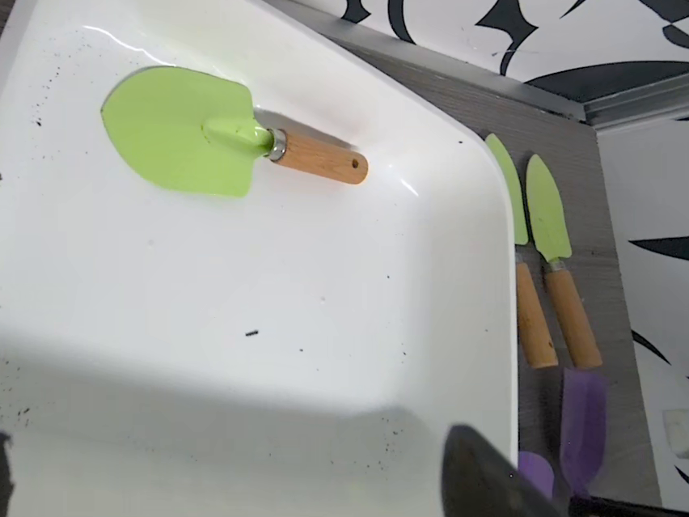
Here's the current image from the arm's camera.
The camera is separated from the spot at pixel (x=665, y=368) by 77.0 cm.
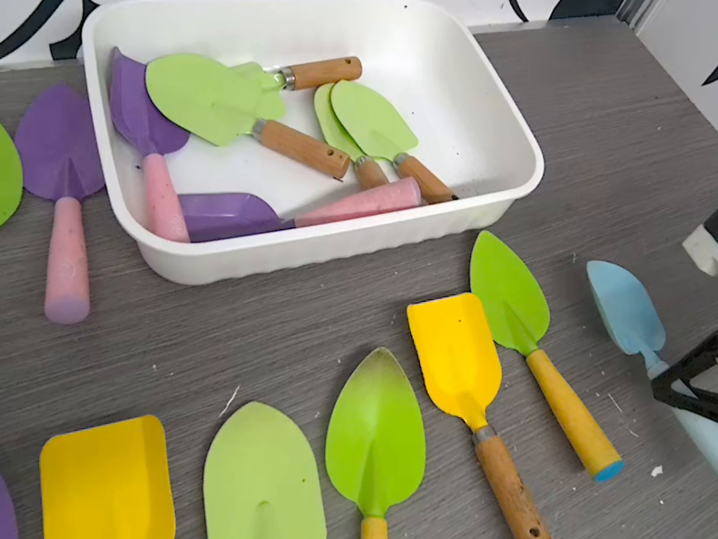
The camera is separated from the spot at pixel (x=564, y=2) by 78.4 cm.
